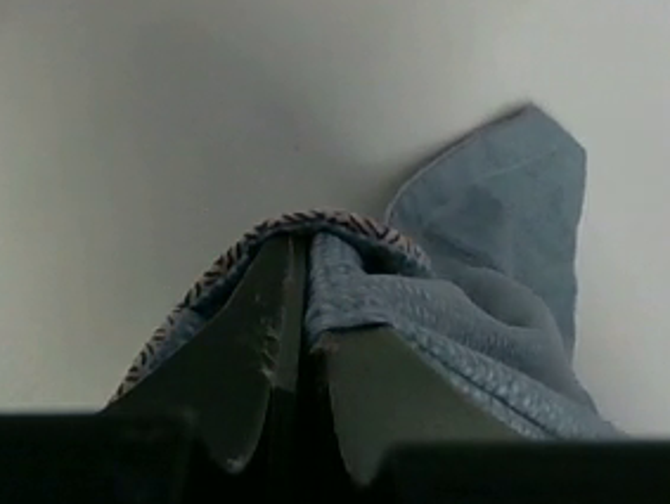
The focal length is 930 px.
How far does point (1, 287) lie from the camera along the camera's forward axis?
0.972ft

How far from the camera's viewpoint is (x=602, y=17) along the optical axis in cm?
43.8

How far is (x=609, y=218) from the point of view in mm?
523

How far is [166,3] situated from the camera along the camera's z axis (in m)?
0.286

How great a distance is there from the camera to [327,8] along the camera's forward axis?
329 millimetres

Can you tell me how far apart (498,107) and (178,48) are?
0.173 m

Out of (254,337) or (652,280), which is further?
(652,280)

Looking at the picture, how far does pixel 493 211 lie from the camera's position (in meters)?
0.429

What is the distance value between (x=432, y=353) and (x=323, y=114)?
25.3 cm

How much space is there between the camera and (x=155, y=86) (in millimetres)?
298

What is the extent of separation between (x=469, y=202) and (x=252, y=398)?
34.2 cm

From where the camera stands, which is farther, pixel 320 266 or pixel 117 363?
pixel 117 363

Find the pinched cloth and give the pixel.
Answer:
[474, 280]

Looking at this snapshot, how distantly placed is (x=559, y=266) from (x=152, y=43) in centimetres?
27.1

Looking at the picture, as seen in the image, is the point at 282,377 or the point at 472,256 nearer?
the point at 282,377

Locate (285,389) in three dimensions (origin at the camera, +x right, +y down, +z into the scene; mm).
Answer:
(-5, 13, 89)

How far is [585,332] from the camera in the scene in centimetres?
56.5

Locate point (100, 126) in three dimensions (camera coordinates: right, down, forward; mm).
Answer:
(-75, -40, 291)
